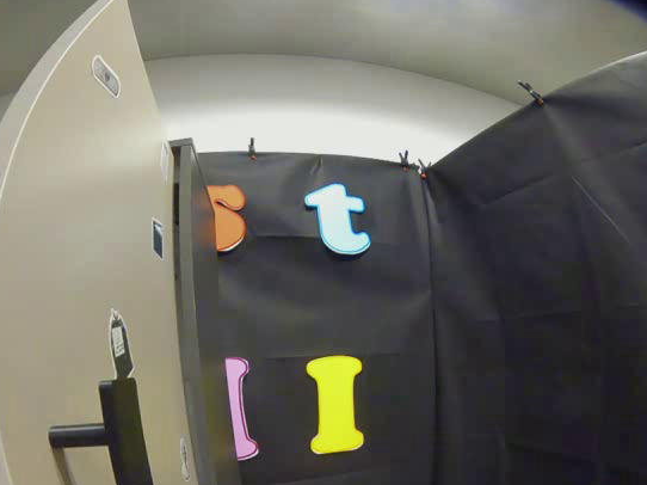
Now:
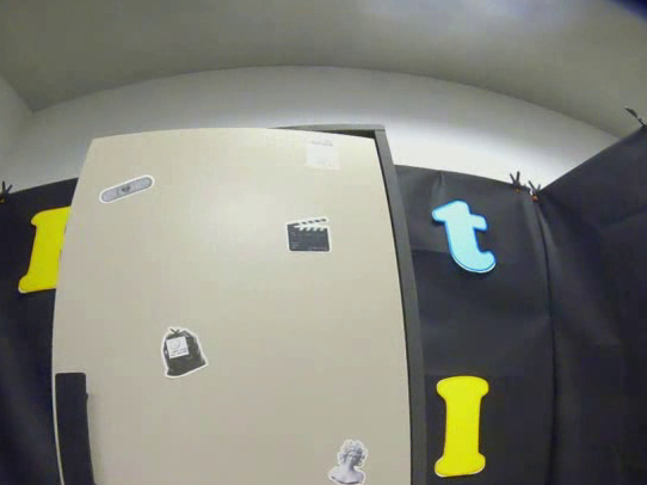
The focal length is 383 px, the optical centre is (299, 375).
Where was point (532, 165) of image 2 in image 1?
[423, 142]
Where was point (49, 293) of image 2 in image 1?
out of view
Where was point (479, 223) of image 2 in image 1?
[355, 205]
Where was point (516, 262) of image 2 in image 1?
[395, 241]
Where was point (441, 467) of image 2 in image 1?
[317, 445]
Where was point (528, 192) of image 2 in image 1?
[416, 170]
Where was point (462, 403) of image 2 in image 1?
[334, 382]
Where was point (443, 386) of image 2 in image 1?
[313, 366]
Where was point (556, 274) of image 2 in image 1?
[438, 251]
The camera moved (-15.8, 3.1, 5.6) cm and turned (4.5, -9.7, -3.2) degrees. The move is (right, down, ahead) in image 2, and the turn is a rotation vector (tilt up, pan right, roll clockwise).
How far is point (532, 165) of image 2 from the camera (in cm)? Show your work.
Match in image 1: (423, 142)
Lens distortion: too large to triangulate
Depth ≈ 102.2 cm
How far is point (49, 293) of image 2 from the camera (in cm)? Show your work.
Match in image 1: out of view, so can't triangulate
Depth ≈ 89.9 cm
